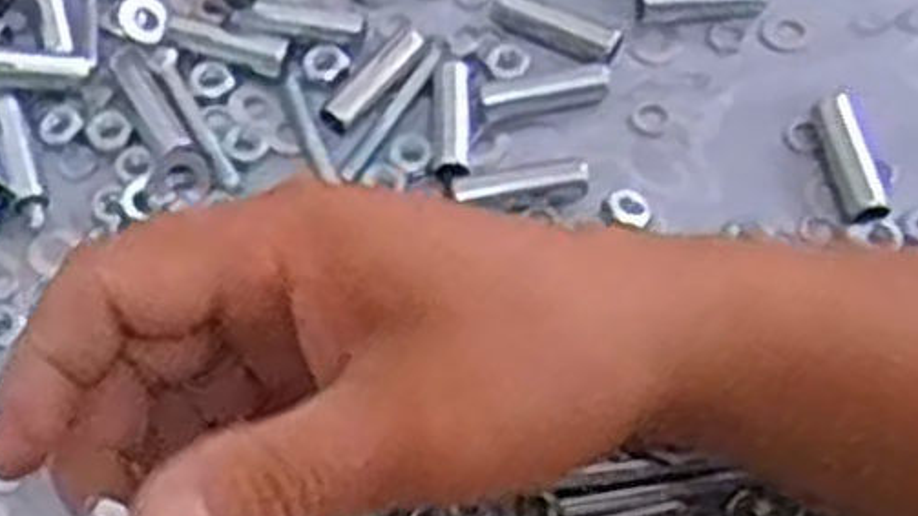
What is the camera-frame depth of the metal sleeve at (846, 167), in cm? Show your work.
Edges: (823, 99), (874, 222)
Actual size across the line of sight ≈ 3.9 cm
Apparent size = sqrt((874 - 823)^2 + (222 - 99)^2) = 133 px
Focal length ≈ 1450 px
Depth = focal length * actual size / apparent size = 1450 * 3.9 / 133 = 42.5 cm
